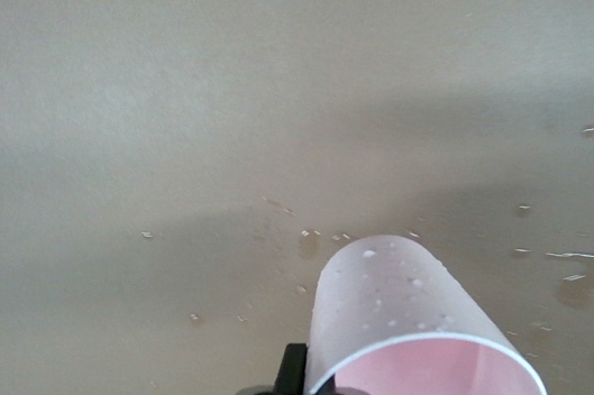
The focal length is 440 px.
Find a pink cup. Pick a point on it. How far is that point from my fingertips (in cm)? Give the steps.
Where the fingertips would meet: pixel (309, 385), depth ≈ 16.4 cm
Pink cup: pixel (399, 333), depth ≈ 11.6 cm
Ahead = object depth - fingertip depth = 11.6 - 16.4 = -4.8 cm
Right of the fingertips ≈ 2.7 cm
Down from the fingertips ≈ -3.2 cm
Total distance = sqrt(ahead^2 + right^2 + down^2) = sqrt((-4.8)^2 + 2.7^2 + (-3.2)^2) = 6.4 cm
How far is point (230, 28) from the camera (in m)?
0.30
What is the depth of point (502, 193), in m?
0.35
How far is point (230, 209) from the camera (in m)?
0.34
